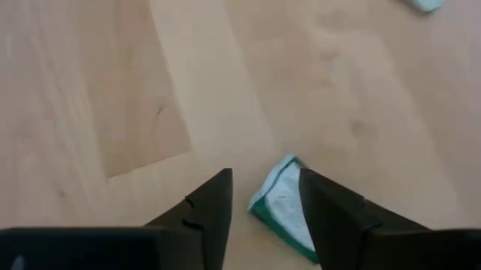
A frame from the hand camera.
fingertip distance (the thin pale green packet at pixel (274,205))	1.3 in
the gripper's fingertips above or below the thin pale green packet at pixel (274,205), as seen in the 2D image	above
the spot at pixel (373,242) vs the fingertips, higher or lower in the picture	lower
